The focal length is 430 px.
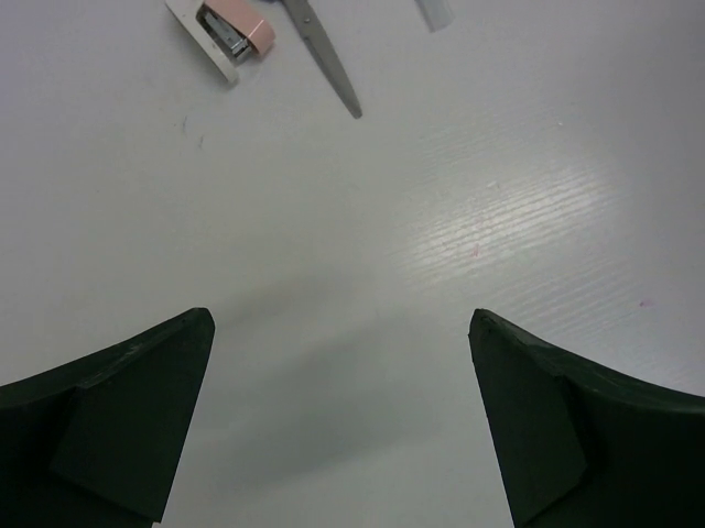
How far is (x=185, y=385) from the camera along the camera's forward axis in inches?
5.03

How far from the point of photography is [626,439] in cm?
6.4

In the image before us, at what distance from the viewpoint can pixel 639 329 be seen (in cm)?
26.4

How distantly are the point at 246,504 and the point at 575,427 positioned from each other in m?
0.26

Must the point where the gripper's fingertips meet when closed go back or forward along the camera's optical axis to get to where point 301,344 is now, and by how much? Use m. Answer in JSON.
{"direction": "forward", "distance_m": 0.125}

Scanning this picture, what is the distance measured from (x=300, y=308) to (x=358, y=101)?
0.453 ft

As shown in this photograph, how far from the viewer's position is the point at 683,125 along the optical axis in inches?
10.45

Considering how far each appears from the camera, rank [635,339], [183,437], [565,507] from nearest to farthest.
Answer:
[565,507]
[183,437]
[635,339]

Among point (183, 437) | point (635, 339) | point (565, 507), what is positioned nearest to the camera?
point (565, 507)

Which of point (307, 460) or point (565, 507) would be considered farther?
point (307, 460)

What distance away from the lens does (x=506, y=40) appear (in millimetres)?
272

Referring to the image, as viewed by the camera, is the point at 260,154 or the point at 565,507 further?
the point at 260,154

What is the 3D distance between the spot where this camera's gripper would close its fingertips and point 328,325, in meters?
0.13

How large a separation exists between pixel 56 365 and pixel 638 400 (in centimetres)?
32.7

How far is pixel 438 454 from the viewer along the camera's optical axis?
0.27 meters

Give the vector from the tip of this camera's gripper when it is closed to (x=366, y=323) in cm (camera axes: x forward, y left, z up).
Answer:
(12.3, -1.3, -1.8)

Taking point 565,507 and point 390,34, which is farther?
point 390,34

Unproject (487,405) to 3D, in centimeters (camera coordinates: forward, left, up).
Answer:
(13.0, -4.0, -4.1)

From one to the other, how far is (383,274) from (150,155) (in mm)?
172

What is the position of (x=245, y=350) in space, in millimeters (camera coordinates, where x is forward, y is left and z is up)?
(276, 71, -52)

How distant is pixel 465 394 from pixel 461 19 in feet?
0.79

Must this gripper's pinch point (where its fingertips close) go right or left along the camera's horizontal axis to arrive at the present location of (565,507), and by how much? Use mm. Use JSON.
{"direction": "right", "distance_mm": 47}

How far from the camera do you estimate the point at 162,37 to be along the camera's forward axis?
0.28 metres

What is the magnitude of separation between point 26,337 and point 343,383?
0.21m

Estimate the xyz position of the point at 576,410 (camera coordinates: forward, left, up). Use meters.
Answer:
(0.078, -0.040, -0.026)

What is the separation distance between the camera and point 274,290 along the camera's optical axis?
0.28m

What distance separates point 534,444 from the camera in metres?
0.10
